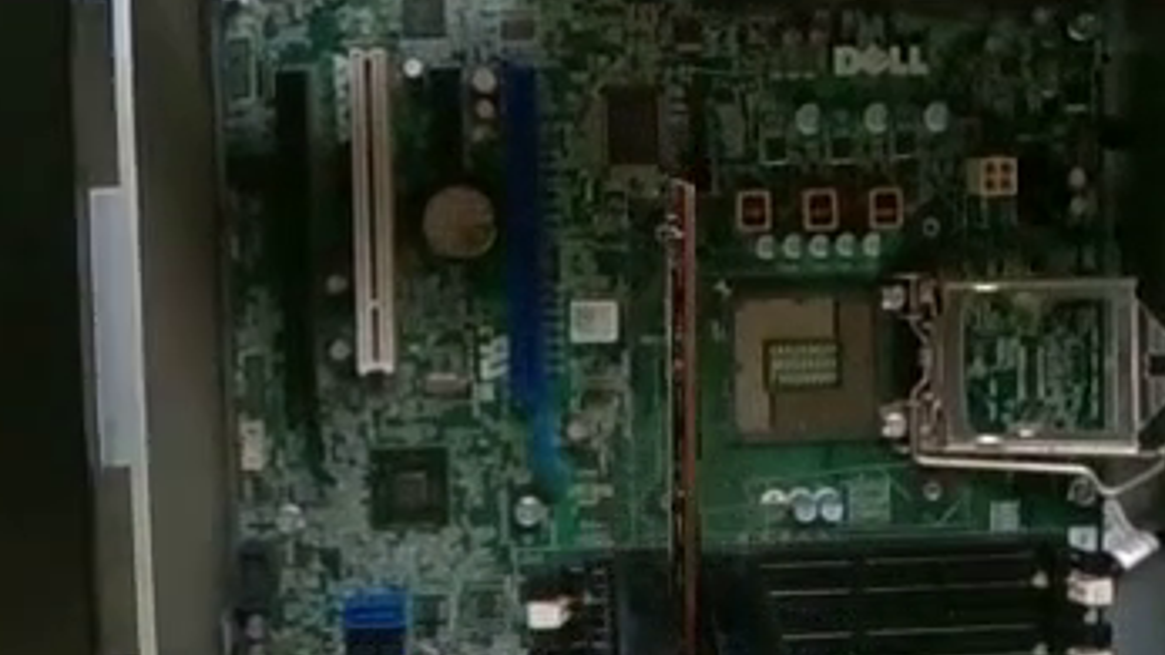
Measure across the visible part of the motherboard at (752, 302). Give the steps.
True size: about 23.9 cm
Endpoints: (225, 315), (1101, 295)
Apparent size = sqrt((1101 - 225)^2 + (315 - 295)^2) = 876 px
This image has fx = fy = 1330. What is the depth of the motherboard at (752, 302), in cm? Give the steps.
Distance = focal length * true size / apparent size = 1330 * 23.9 / 876 = 36.3 cm
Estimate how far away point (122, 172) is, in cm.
21.3
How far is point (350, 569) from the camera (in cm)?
37.0
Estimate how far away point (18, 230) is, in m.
0.208
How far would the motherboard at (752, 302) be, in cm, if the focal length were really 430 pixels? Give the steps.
Distance = focal length * true size / apparent size = 430 * 23.9 / 876 = 11.7 cm
